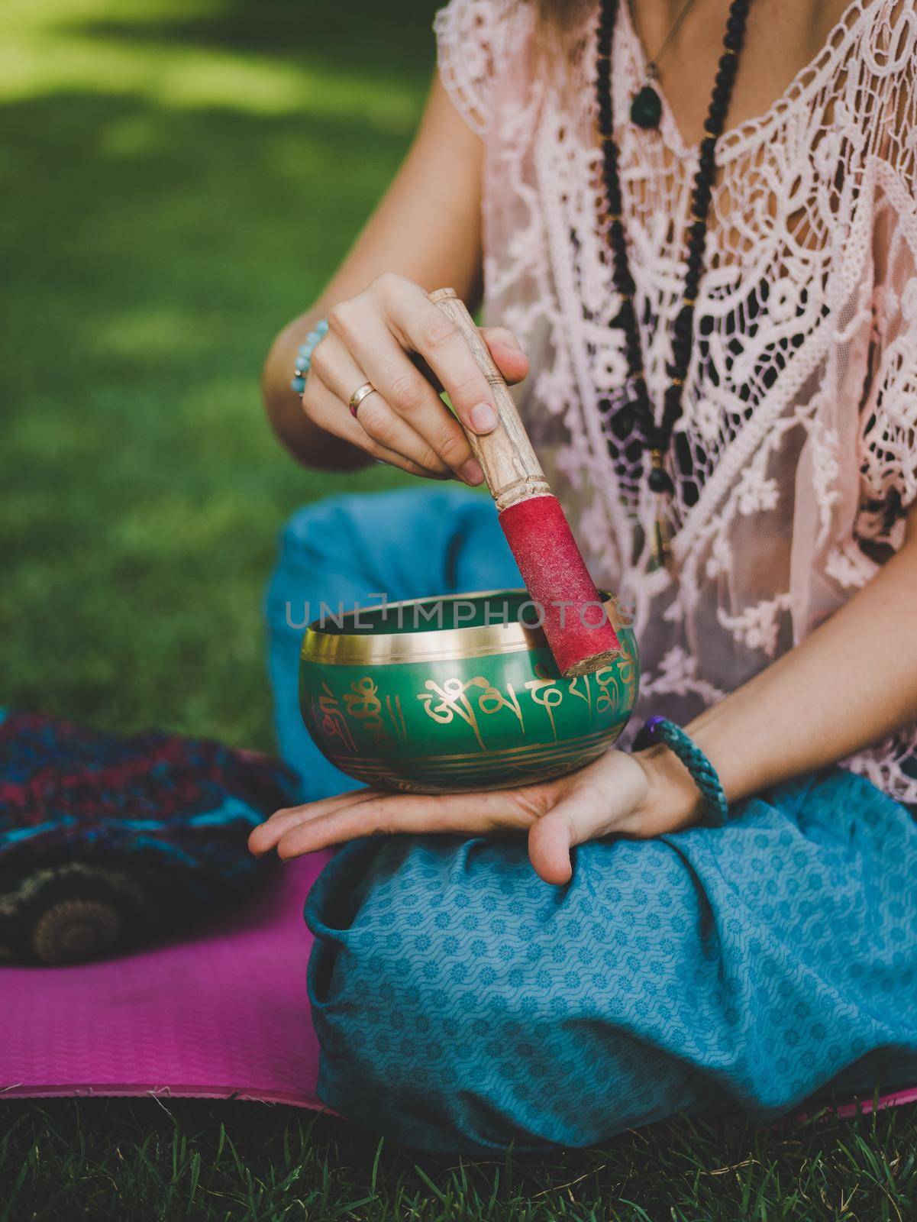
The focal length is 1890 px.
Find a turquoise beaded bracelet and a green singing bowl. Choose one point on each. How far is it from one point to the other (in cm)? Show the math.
Turquoise beaded bracelet: pixel (690, 763), depth ≈ 82.8 cm
Green singing bowl: pixel (458, 696), depth ≈ 77.1 cm
Gap across the image ≈ 10.7 cm
Depth gap = 82.8 - 77.1 = 5.7 cm
Total distance = sqrt(gap across the image^2 + depth gap^2) = sqrt(10.7^2 + 5.7^2) = 12.1 cm
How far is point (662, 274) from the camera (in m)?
0.981
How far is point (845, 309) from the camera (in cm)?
90.3
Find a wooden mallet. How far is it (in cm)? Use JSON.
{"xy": [536, 523], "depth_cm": 75.7}
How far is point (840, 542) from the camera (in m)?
0.927
